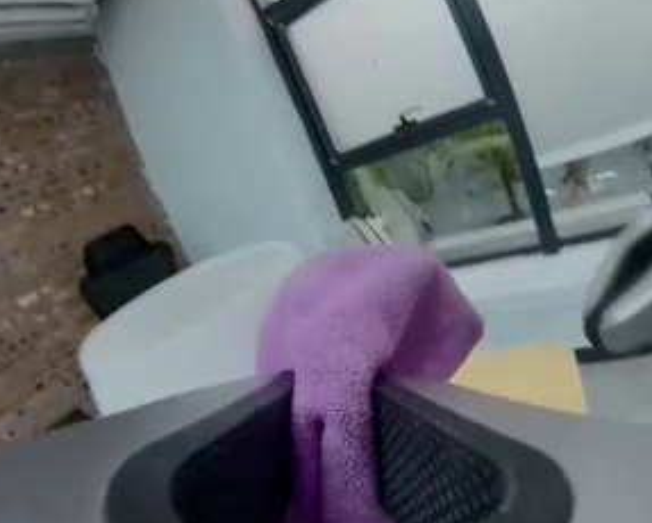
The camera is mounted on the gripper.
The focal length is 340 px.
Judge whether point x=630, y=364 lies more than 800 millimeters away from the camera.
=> Yes
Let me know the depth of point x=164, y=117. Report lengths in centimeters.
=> 177.2
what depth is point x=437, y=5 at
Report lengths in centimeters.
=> 113.7
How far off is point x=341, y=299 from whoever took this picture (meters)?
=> 0.113
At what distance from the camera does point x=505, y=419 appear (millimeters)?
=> 73
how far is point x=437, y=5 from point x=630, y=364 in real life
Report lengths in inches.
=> 65.3
